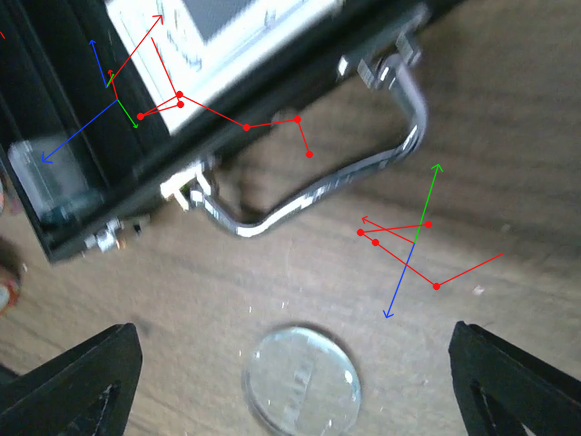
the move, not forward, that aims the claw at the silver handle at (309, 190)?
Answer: 0.006 m to the right, then 0.017 m up.
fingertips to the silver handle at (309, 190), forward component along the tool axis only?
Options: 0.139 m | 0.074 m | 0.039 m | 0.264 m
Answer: 0.074 m
